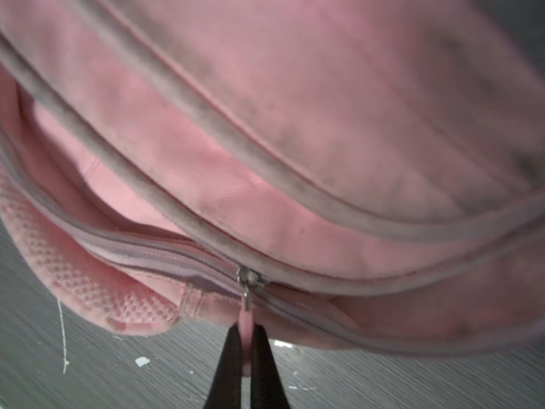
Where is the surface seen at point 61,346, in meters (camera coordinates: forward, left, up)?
(0.164, 0.167, -0.105)

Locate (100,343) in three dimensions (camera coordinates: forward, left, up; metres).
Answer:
(0.160, 0.131, -0.099)

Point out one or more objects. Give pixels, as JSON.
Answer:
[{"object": "metal slider", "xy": [249, 278]}]

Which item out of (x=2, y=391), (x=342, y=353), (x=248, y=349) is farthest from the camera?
(x=2, y=391)

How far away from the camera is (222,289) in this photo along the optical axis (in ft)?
0.366

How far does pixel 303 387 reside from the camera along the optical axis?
14.9cm

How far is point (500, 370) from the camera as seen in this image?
0.140 metres

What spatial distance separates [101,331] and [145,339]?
0.037 metres

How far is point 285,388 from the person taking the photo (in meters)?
0.150

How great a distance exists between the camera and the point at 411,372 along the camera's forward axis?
0.143m

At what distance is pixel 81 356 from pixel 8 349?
0.075m

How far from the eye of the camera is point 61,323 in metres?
0.162

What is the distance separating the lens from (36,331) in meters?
0.165

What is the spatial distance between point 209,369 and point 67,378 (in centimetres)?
12.2

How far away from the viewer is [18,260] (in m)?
0.163

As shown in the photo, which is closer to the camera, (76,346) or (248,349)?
(248,349)

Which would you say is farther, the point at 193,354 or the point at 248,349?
the point at 193,354
